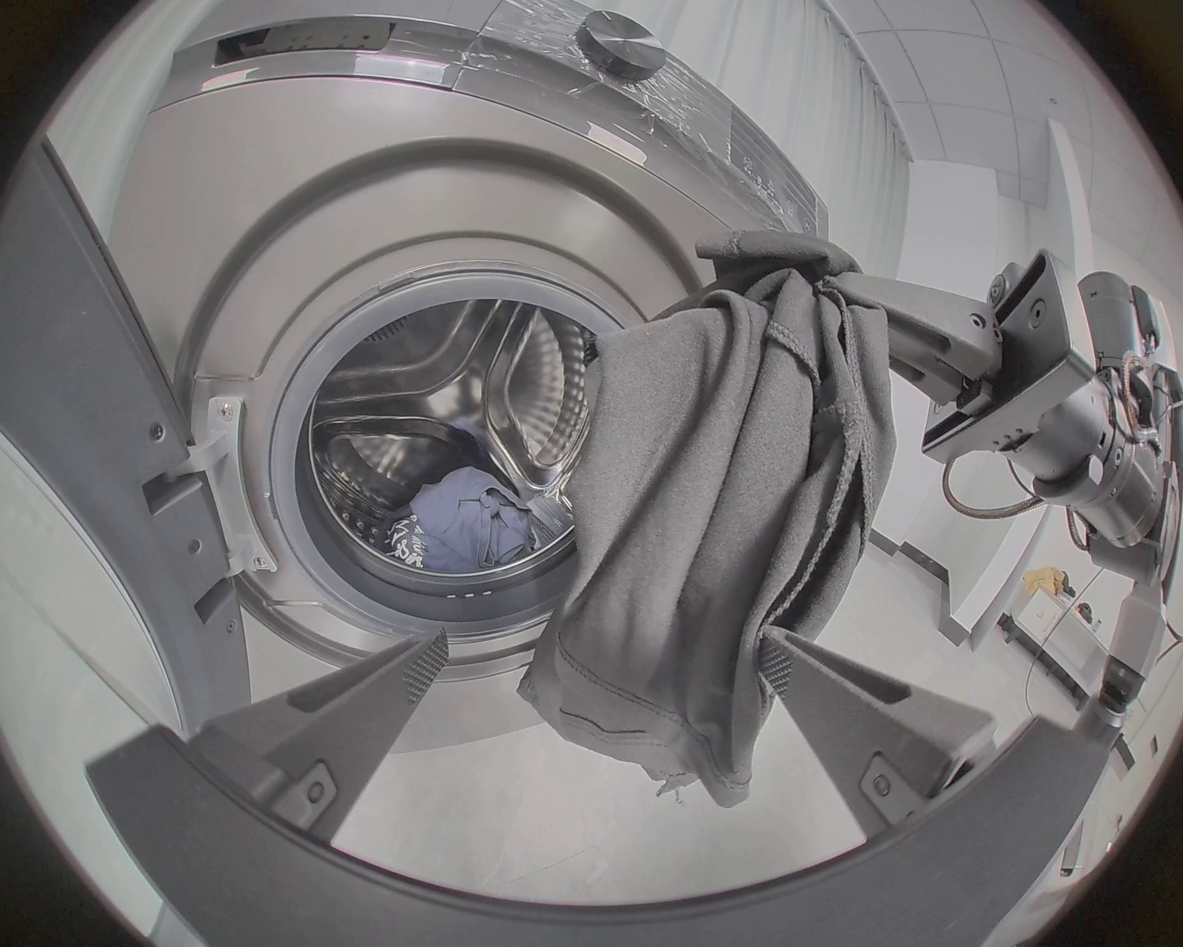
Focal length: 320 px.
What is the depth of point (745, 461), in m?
0.10
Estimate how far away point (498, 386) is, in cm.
47.3
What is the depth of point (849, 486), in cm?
8.8
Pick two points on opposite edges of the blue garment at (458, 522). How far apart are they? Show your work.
True size ≈ 15.2 cm
Edges: (421, 531), (526, 506)
Size in pixels = sqrt((526 - 421)^2 + (531 - 506)^2) = 108 px
